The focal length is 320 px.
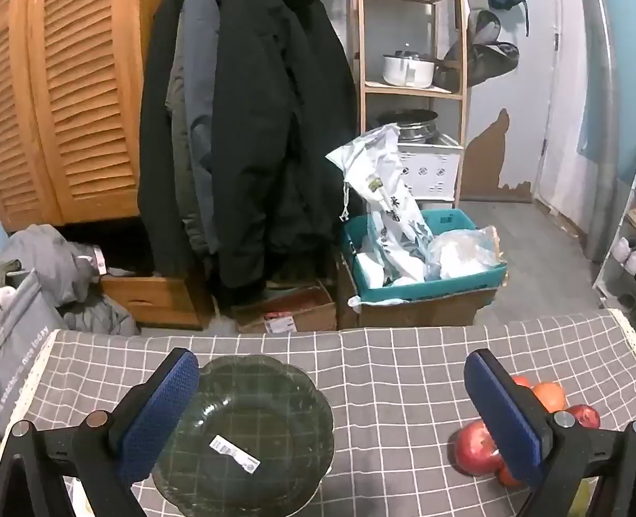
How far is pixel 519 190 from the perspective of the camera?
1.714 m

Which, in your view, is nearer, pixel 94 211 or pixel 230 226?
pixel 230 226

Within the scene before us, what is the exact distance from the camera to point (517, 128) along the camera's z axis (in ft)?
4.881

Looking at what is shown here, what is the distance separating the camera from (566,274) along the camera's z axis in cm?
116.4

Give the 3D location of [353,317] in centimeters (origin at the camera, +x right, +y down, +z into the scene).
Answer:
(8.1, 13.6, 73.4)

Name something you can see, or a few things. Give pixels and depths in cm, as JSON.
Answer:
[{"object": "grey white-checked tablecloth", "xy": [384, 349], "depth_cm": 46.3}, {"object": "white barcode sticker", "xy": [235, 454], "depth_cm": 35.1}]

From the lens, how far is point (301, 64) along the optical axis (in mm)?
579

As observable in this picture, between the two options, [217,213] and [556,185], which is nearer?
[217,213]

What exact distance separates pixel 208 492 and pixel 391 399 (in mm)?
273

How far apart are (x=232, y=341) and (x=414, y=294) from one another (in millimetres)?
370

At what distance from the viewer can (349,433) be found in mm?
352

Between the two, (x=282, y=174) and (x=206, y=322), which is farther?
(x=206, y=322)

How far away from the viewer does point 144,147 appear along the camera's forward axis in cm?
59.1

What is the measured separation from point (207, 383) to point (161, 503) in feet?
0.625

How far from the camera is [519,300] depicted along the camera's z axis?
1058mm

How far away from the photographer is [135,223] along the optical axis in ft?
3.175

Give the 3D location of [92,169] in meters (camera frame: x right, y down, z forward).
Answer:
(-0.589, -0.228, 0.660)

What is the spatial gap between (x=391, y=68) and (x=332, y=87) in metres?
0.236
